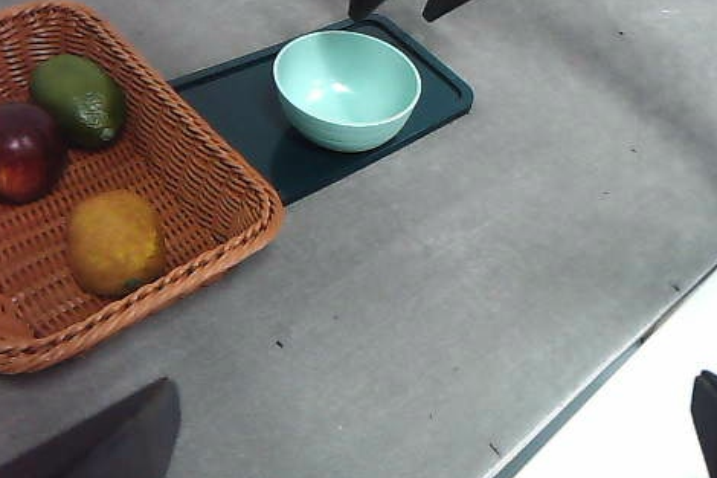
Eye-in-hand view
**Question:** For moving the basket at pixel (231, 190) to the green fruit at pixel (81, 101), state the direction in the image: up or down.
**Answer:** up

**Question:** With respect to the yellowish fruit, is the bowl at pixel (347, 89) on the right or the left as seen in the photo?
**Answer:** right

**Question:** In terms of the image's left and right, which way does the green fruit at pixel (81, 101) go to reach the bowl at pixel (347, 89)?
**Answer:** right

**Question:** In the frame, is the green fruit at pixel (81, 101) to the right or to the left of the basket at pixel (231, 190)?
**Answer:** left

